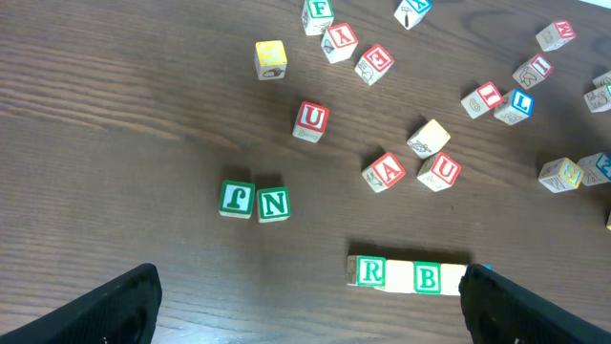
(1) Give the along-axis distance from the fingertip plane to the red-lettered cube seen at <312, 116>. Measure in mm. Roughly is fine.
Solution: 252 mm
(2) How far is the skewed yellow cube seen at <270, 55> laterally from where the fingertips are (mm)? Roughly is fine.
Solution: 40 mm left
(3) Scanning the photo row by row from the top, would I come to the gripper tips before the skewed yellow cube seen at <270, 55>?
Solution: no
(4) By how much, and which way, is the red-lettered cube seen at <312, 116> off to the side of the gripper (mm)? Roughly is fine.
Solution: 6 mm right
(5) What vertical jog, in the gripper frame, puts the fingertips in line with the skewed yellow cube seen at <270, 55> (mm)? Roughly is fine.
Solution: 37 mm up
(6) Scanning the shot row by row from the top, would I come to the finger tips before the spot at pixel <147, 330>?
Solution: yes
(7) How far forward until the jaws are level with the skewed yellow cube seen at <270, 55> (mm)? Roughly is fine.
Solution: 289 mm
